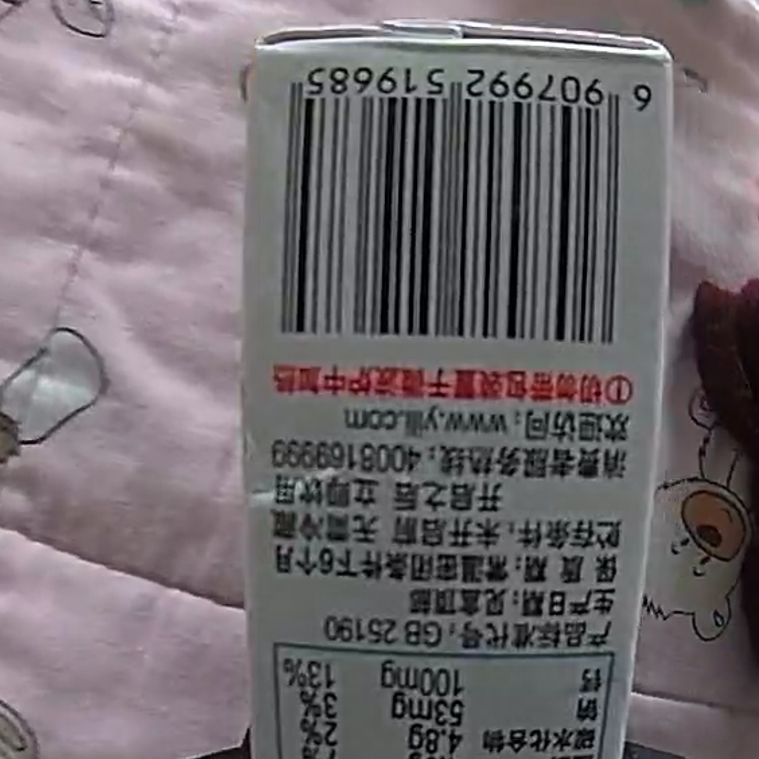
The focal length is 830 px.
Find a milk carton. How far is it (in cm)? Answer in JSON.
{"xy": [448, 463], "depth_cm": 7.1}
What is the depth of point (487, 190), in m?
0.066
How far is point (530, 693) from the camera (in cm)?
7.5
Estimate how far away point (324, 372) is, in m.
0.069
